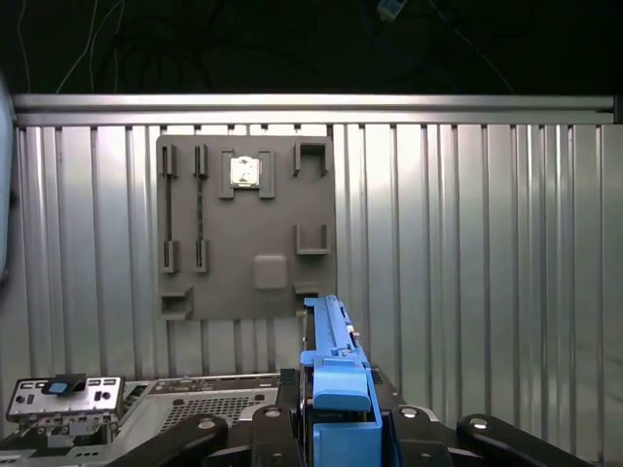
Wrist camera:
the point at (572, 298) depth value = 509 millimetres.
the point at (548, 437) depth from viewpoint = 510 millimetres.
measured depth of the grey fixture plate seen at (248, 229) = 456 millimetres.
the grey fixture plate seen at (248, 229) → the point at (121, 120) length = 198 millimetres.
farther object (the point at (404, 29) | the point at (115, 359)) = The point at (404, 29).
